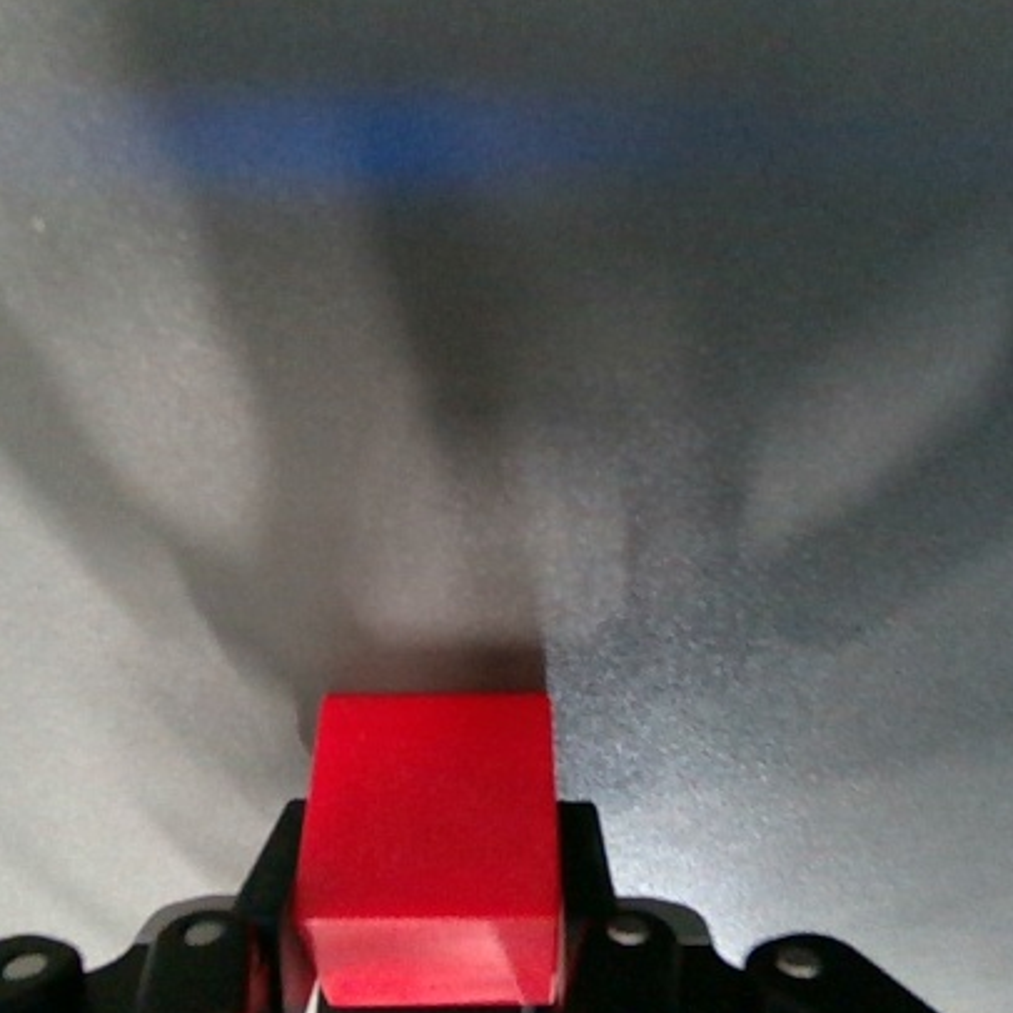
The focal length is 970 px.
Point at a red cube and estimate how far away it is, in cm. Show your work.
Position in the image: (430, 852)
Opposite edges: (427, 694), (427, 1004)
Size in pixels = 1004 - 694 = 310 px
Physical size ≈ 4.4 cm
Distance = focal length · physical size / size in pixels = 970 · 4.4 / 310 = 13.8 cm
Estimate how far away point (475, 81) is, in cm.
7.7
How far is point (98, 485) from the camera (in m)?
0.109
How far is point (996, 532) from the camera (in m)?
0.114
